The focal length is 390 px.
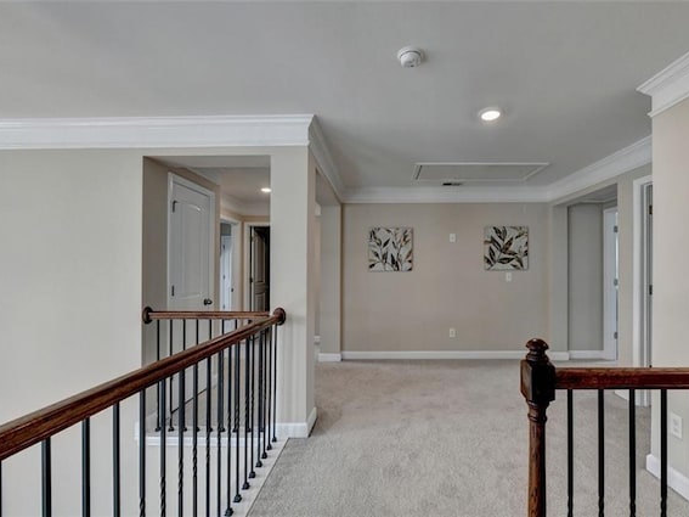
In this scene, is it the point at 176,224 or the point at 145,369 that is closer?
the point at 145,369

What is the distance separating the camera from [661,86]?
2.12m

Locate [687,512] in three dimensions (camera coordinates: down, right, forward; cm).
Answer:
(121, 164, 186)

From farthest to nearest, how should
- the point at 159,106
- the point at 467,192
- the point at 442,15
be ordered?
the point at 467,192, the point at 159,106, the point at 442,15

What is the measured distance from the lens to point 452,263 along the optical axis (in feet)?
16.5

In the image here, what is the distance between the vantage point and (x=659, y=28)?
1.69m

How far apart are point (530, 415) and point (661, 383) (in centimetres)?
43

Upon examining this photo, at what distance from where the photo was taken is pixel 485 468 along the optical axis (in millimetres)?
2264

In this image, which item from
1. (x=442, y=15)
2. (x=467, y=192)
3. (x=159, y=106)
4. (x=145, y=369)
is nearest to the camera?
(x=145, y=369)

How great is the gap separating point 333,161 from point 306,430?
7.85 feet

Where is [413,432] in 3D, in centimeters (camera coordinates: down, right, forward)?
(123, 49, 274)

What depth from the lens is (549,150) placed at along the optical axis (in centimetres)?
339

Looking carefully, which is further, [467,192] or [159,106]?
[467,192]

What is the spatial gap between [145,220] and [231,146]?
846 millimetres

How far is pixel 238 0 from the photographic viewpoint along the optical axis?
1.55 meters

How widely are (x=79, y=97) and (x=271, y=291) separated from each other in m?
1.71

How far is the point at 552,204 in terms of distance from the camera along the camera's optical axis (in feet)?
15.9

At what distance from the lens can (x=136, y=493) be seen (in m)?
2.76

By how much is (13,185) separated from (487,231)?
4.80 metres

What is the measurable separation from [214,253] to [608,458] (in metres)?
3.55

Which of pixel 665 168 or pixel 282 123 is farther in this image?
pixel 282 123

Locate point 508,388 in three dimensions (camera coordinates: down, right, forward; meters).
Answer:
(1.25, 1.58, 3.74)

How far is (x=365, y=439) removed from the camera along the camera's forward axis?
2.63 metres
